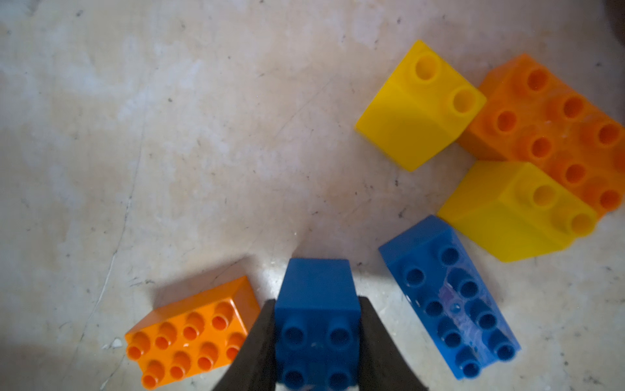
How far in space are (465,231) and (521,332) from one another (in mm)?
72

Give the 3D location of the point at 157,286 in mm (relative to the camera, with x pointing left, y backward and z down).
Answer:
(93, -130, 53)

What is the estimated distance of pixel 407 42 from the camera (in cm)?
10.4

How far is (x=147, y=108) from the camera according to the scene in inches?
4.57

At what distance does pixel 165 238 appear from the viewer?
0.411 ft

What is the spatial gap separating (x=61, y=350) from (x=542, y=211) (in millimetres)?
270

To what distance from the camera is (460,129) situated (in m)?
0.08

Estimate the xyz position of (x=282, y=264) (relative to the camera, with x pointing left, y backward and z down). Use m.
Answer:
(0.018, -0.123, 0.038)

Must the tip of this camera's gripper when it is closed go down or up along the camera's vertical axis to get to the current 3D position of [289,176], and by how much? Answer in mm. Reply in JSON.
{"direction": "up", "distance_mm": 58}

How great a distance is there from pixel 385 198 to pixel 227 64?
0.10 meters

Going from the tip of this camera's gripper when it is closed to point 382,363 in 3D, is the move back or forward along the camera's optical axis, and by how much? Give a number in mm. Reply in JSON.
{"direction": "back", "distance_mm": 32}

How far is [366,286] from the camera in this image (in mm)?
121

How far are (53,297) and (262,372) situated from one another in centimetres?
16.1

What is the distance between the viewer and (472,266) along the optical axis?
97 mm

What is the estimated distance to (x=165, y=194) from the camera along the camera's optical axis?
4.79 inches

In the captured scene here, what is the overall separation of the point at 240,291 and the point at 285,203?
4.9 centimetres

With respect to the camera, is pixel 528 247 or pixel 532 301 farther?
pixel 532 301

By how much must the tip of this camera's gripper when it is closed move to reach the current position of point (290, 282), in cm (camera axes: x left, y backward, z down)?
(1.1, 0.0, -1.4)

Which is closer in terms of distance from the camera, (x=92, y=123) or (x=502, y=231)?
(x=502, y=231)

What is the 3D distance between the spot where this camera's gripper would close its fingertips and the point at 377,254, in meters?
0.04

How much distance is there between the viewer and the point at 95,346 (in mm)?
138

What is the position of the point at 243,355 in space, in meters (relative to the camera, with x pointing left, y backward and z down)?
(0.021, -0.066, 0.046)

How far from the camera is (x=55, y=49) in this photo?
0.12 meters

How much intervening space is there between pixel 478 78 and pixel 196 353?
18.9 cm
